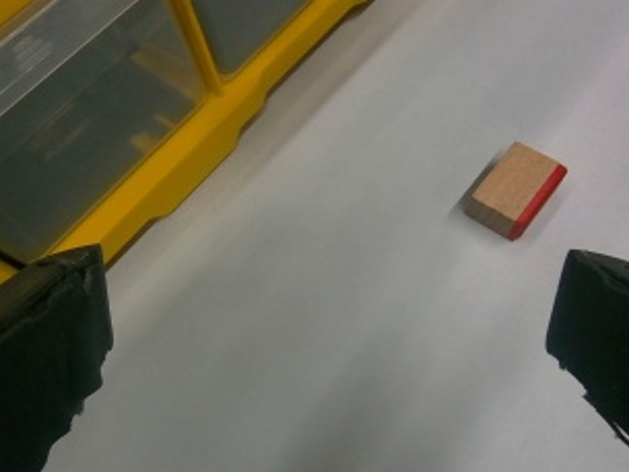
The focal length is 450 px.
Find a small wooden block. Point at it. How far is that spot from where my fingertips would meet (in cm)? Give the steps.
Where the fingertips would meet: at (324, 277), depth ≈ 11.4 cm
Small wooden block: at (512, 192), depth ≈ 18.3 cm
Ahead = object depth − fingertip depth = 18.3 − 11.4 = 6.9 cm
Right of the fingertips ≈ 8.3 cm
Down from the fingertips ≈ -3.0 cm
Distance = √(ahead² + right² + down²) = √(6.9² + 8.3² + (-3.0)²) = 11.2 cm
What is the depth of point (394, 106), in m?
0.231
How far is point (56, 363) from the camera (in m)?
0.071
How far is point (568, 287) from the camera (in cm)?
8.2
